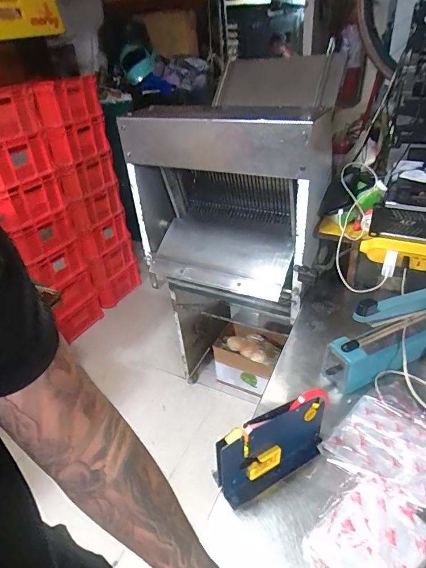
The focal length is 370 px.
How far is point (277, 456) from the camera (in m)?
0.606
